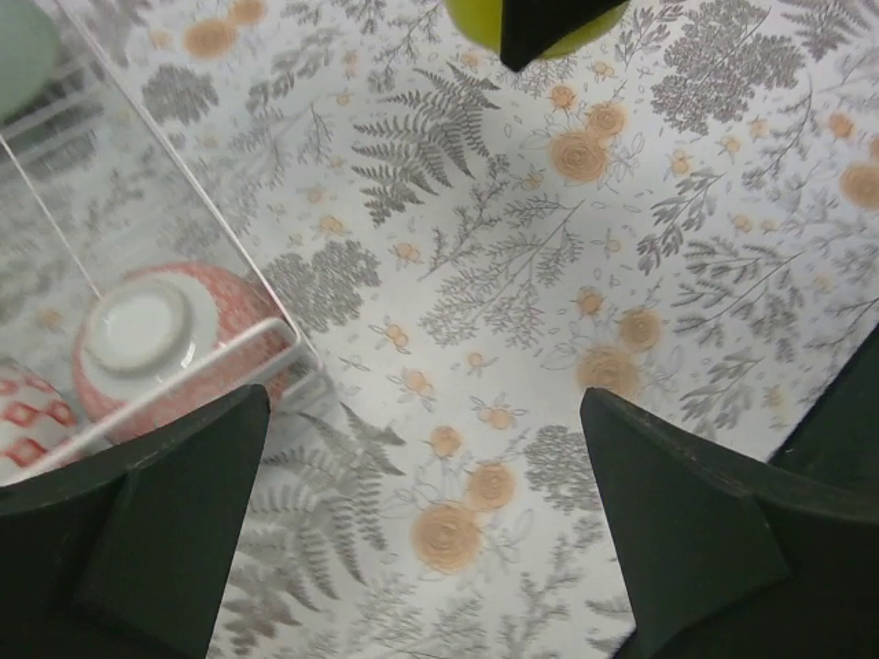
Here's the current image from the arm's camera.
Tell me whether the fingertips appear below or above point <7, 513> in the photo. The fingertips appear above point <7, 513> in the photo.
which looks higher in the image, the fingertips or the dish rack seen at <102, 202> In the image, the dish rack seen at <102, 202> appears higher than the fingertips.
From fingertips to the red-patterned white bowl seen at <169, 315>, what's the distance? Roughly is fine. Something like 0.16 m.
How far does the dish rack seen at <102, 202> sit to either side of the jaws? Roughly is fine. 0.24 m left, roughly.
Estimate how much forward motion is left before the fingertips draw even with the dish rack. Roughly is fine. 0.24 m ahead.
